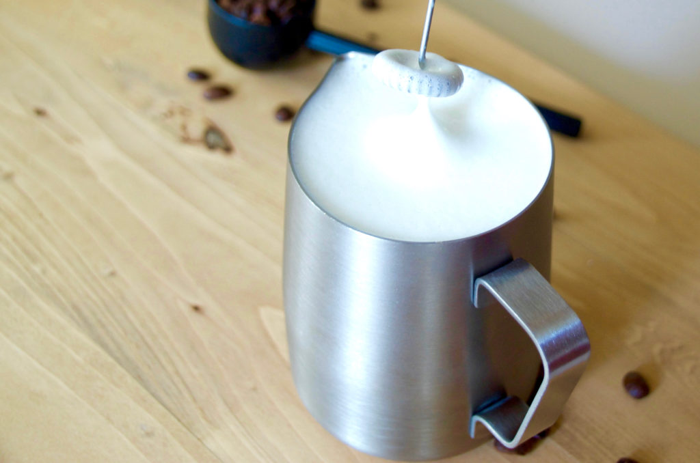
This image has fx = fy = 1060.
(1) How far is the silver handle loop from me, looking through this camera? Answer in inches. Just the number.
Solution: 13.3
